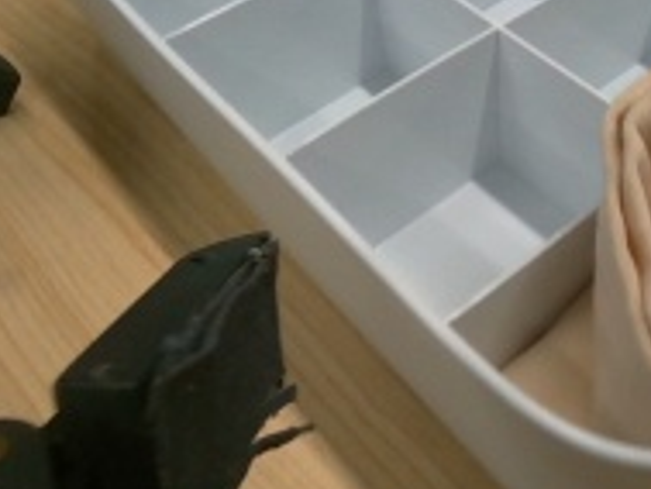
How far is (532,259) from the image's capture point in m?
0.155

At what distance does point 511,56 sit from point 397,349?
3.43 inches

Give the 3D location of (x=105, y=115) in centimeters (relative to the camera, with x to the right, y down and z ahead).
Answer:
(-7.8, -4.8, 29.5)

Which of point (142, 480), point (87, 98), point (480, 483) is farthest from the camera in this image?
point (87, 98)

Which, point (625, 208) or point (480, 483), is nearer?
point (625, 208)

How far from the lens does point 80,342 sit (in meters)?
0.238

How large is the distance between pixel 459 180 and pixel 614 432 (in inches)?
4.52

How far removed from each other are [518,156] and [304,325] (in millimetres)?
82

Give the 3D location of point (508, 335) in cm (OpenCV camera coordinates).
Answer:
(4.2, 2.1, 17.0)

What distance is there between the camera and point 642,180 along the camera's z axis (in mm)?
132

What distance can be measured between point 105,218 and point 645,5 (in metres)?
0.192

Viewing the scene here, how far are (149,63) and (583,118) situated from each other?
11.9 centimetres

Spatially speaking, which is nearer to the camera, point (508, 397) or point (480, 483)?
point (508, 397)

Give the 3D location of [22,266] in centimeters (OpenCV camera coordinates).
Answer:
(-9.3, 0.7, 26.0)

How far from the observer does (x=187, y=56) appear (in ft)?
0.744

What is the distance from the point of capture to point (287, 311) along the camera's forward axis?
8.97 inches

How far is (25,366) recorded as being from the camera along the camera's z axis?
23.7cm

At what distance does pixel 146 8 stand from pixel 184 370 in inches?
9.27

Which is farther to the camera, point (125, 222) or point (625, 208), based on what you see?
point (125, 222)

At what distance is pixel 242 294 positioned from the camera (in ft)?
0.269

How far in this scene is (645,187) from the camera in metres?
0.132

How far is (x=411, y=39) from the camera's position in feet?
0.801

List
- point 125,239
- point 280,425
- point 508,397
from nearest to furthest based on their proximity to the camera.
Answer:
point 508,397, point 280,425, point 125,239
